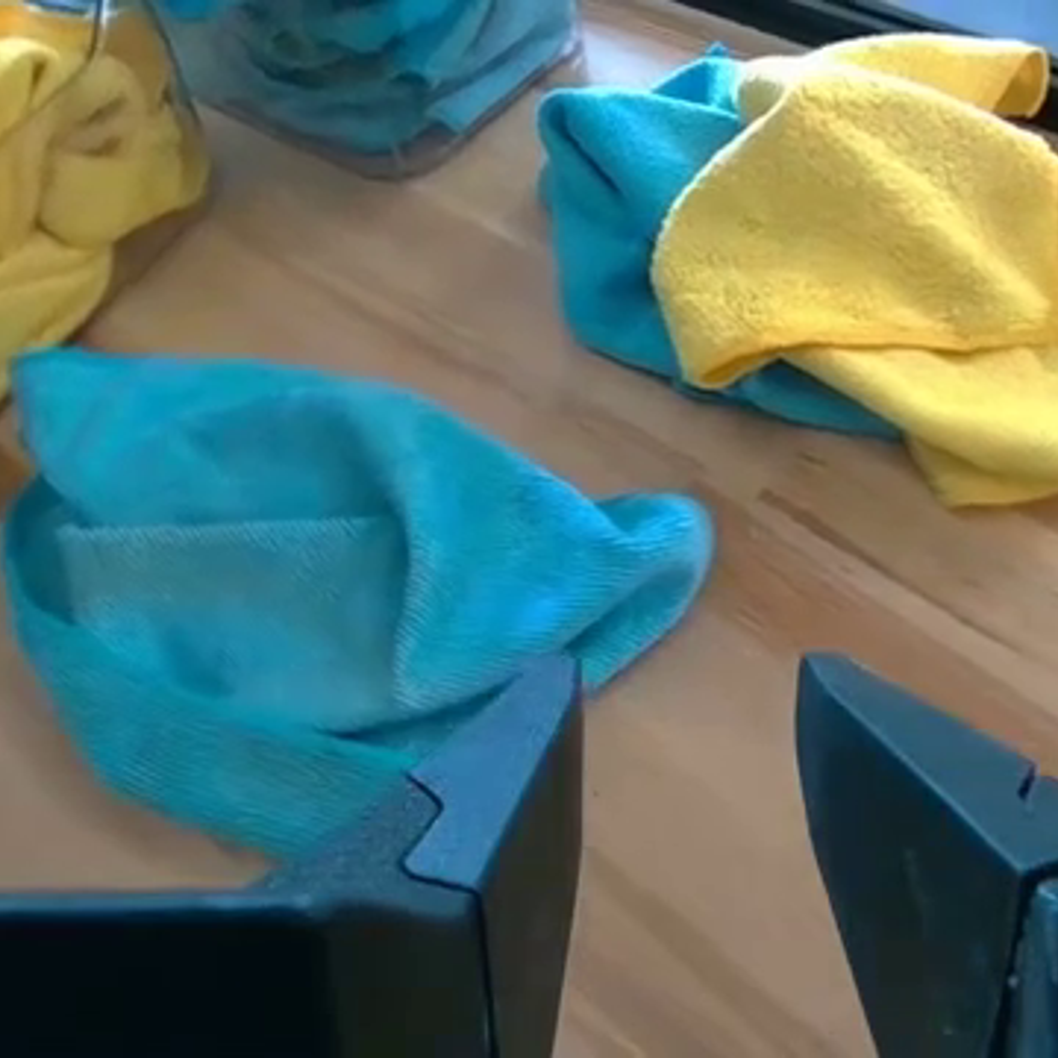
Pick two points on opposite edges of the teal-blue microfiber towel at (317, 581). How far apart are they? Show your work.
Actual size ≈ 15.0 cm
Edges: (221, 835), (390, 390)
Apparent size = √((390 - 221)² + (835 - 390)²) = 476 px
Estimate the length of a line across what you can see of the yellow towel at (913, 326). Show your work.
Actual size ≈ 16.0 cm
Edges: (795, 59), (993, 504)
Apparent size = √((993 - 795)² + (504 - 59)²) = 487 px
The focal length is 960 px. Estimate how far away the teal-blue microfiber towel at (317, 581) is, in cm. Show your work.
Distance = focal length × actual size / apparent size = 960 × 15.0 / 476 = 30.3 cm
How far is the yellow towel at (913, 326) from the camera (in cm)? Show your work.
Distance = focal length × actual size / apparent size = 960 × 16.0 / 487 = 31.5 cm
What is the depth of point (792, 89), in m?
0.303
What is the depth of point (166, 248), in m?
0.438
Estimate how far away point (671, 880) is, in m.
0.263
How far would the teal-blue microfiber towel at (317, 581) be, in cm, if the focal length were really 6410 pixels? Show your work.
Distance = focal length × actual size / apparent size = 6410 × 15.0 / 476 = 202.0 cm
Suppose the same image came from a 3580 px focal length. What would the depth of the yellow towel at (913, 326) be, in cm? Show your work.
Distance = focal length × actual size / apparent size = 3580 × 16.0 / 487 = 117.6 cm
